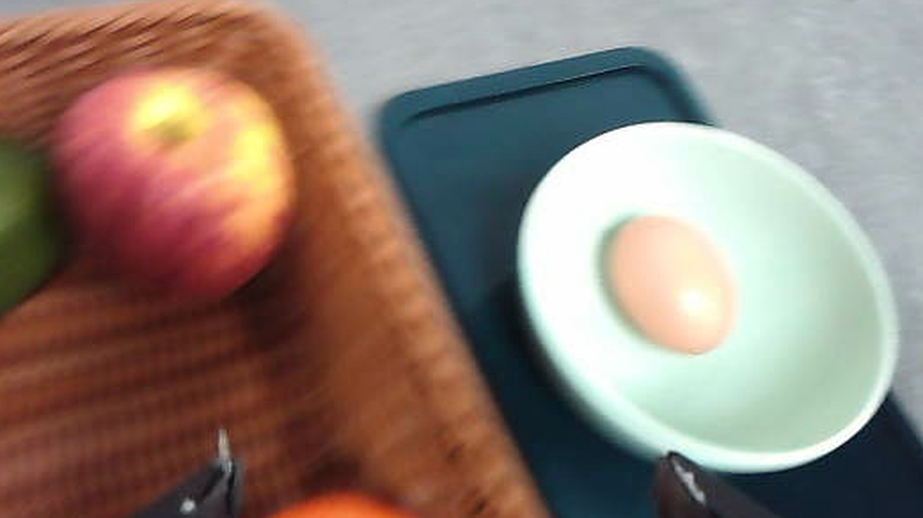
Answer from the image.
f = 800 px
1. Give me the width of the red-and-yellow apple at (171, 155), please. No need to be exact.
For the red-and-yellow apple at (171, 155), the width is 3 in.
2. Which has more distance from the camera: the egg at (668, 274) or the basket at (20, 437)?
Of the basket at (20, 437) and the egg at (668, 274), the more remote from the camera is the egg.
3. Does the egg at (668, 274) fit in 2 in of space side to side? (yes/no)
no
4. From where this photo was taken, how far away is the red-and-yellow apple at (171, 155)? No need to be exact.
The red-and-yellow apple at (171, 155) has a depth from the camera of 10 in.
